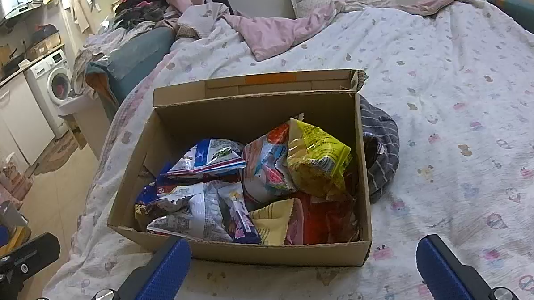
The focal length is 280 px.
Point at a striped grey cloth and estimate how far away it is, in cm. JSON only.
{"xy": [380, 129], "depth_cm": 38.8}
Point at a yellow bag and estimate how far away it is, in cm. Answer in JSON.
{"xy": [318, 161], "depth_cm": 25.0}
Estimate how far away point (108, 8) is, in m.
2.461
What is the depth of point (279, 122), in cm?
36.2
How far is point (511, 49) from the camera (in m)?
0.668
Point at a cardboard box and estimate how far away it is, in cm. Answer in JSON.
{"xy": [241, 108], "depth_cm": 34.4}
